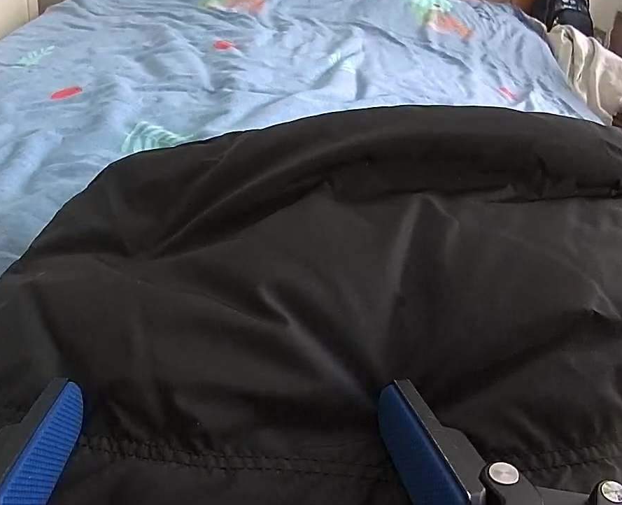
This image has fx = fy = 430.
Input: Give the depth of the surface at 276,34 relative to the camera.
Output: 76.2 centimeters
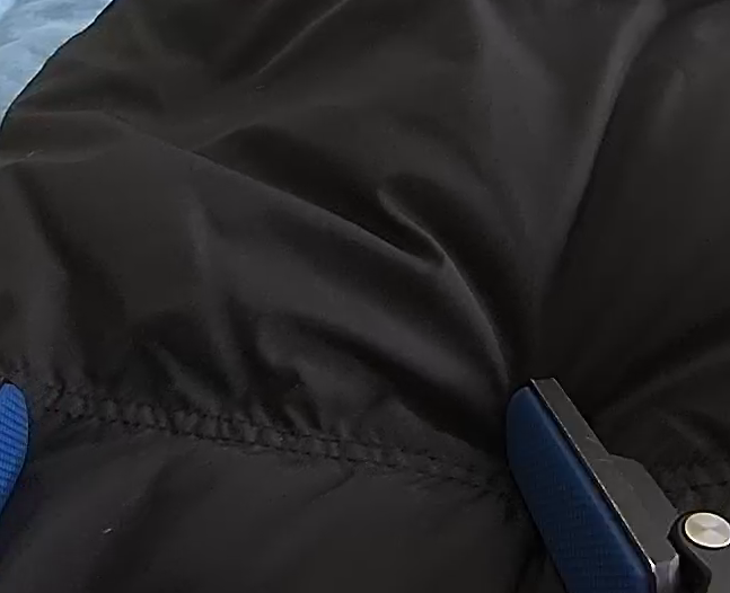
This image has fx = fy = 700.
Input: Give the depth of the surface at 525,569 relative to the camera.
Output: 11.0 centimeters
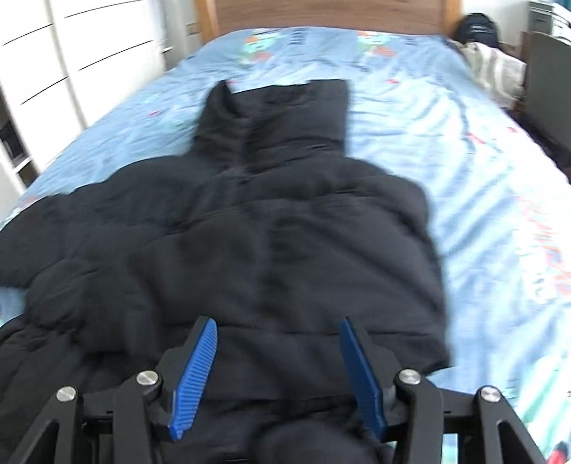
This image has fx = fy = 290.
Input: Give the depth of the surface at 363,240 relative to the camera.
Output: 22.8 centimeters
